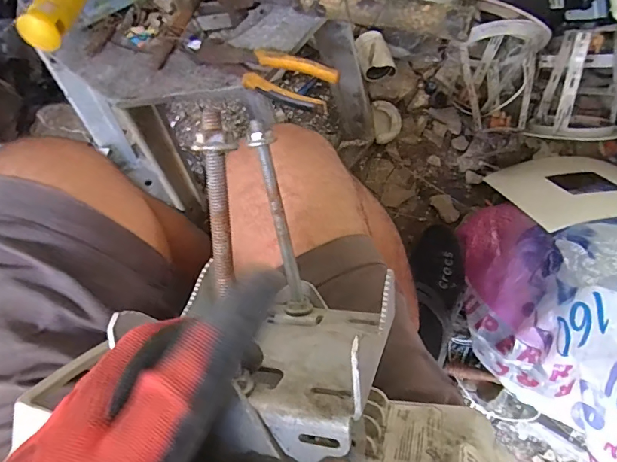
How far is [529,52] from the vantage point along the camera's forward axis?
0.739 metres

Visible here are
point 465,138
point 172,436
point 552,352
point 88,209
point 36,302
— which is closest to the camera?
point 172,436

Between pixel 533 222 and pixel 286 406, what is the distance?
597mm

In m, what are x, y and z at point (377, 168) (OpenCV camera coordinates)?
(0.136, -0.122, 0.851)

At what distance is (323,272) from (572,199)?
0.522 m

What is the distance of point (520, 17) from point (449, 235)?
384 millimetres

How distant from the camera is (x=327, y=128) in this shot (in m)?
0.885

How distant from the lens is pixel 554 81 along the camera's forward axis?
77.8 cm

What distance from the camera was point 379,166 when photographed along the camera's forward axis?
855mm

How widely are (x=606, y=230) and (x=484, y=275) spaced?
0.598 feet

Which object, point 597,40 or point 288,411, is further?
point 597,40

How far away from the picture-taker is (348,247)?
36.2 cm

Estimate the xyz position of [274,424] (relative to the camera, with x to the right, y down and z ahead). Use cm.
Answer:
(-1.4, 7.9, 17.9)

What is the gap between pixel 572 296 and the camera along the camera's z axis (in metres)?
0.543

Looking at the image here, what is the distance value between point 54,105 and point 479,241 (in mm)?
856

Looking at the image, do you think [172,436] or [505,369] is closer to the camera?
[172,436]

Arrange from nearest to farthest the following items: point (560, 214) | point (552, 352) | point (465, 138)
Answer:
point (552, 352)
point (560, 214)
point (465, 138)

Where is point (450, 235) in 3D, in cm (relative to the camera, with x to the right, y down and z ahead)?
(26.2, 0.8, 78.7)

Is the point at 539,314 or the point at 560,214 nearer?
the point at 539,314

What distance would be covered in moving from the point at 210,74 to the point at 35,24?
0.624 ft

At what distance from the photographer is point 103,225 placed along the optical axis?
1.170 feet

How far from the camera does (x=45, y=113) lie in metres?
0.877

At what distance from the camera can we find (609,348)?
0.514 m
